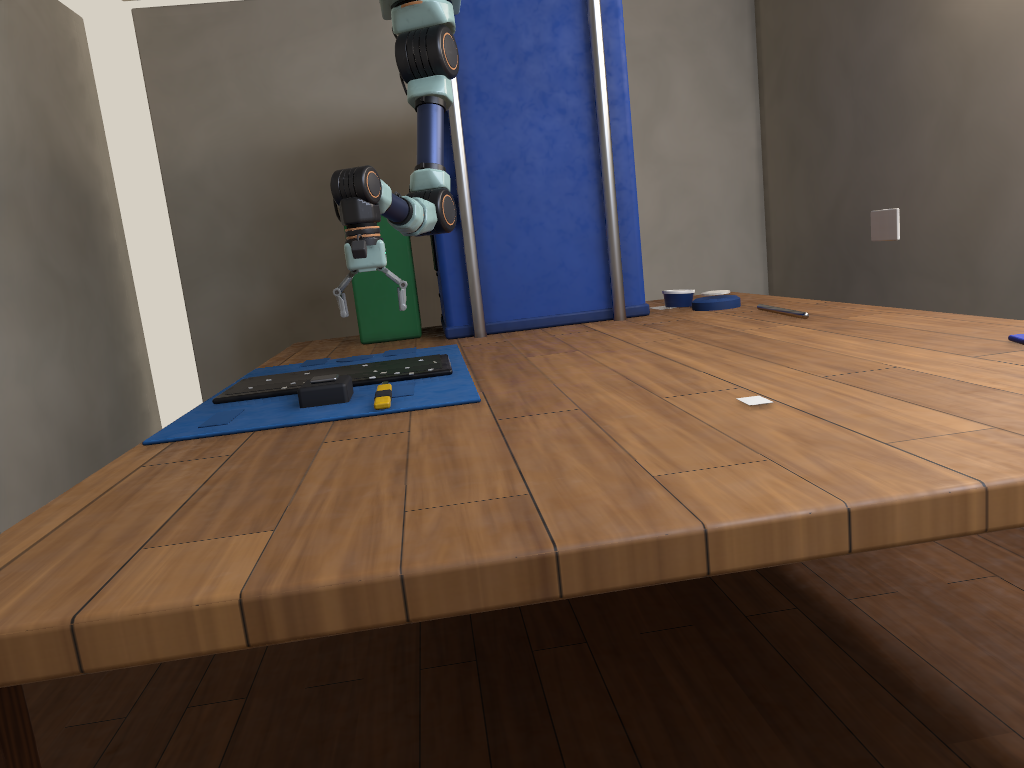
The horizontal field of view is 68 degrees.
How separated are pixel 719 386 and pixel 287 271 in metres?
2.755

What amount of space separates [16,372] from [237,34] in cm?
180.4

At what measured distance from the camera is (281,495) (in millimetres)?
873

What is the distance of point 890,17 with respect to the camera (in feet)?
8.616

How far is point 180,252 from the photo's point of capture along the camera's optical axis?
3.464 meters

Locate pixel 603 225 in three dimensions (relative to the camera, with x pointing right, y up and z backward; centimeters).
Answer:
(28.3, 49.0, -233.7)

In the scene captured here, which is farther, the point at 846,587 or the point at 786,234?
the point at 786,234

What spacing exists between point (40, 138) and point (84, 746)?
2.189m

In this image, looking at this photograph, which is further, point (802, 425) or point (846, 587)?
point (846, 587)

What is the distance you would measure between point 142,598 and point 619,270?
6.191ft

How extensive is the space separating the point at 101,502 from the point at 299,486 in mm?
252

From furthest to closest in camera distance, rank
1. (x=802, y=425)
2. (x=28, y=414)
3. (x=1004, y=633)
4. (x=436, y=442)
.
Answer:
(x=28, y=414)
(x=1004, y=633)
(x=436, y=442)
(x=802, y=425)

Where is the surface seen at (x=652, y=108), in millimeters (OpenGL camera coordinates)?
(671, 1316, -3612)

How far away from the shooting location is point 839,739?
1.454 m

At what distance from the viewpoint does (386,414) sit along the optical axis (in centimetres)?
127.6

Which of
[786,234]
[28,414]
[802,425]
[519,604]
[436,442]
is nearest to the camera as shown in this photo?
[519,604]

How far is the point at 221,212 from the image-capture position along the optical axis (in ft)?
11.343

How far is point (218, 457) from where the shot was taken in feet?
3.604

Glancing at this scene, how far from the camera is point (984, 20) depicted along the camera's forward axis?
221.2 centimetres

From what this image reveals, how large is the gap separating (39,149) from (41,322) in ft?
2.200

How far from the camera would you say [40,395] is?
2.567 meters

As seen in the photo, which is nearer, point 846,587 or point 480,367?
point 480,367

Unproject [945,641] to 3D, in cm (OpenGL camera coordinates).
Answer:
(99.8, -59.3, -174.1)
